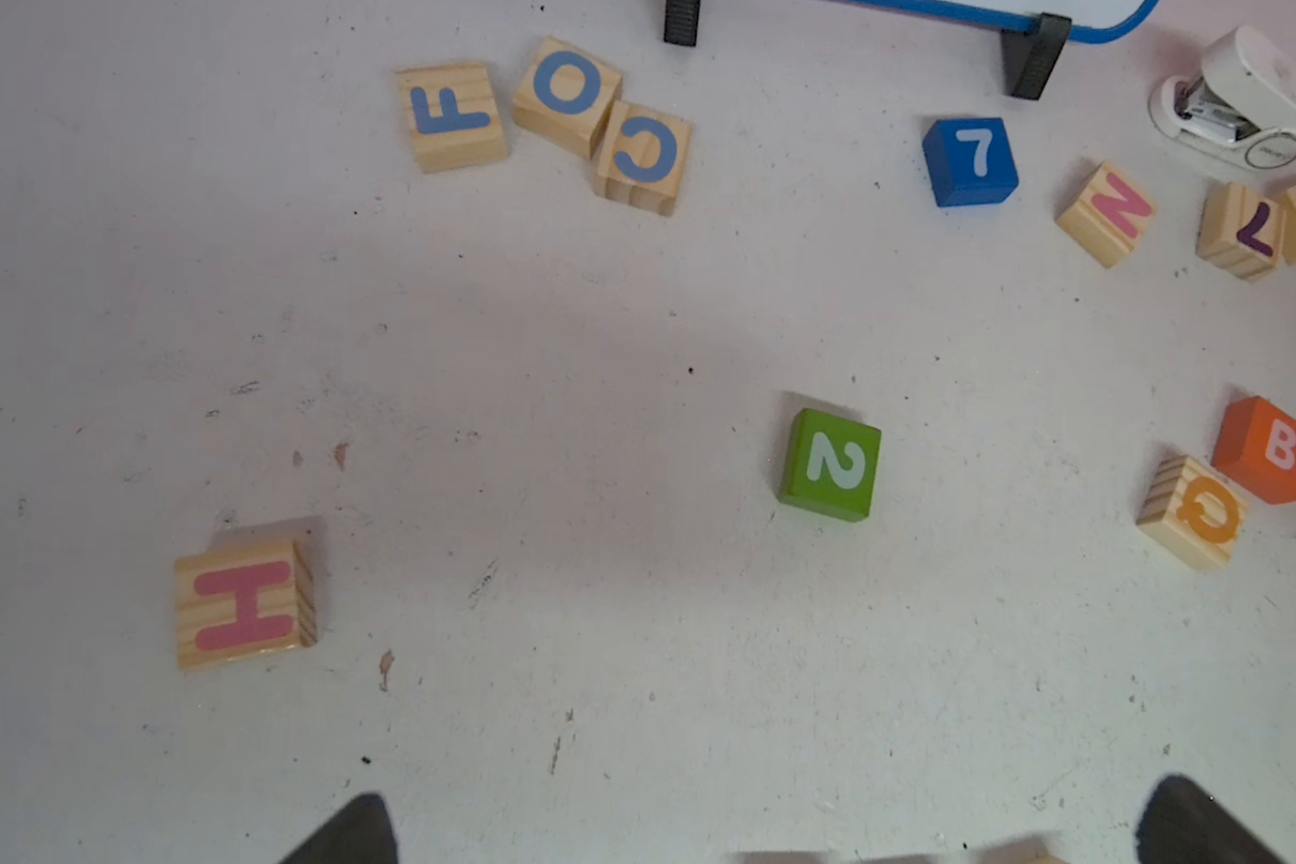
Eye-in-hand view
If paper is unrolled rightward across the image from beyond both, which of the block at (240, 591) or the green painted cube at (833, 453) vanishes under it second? The green painted cube.
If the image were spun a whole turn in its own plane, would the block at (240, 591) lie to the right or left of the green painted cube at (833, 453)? Left.
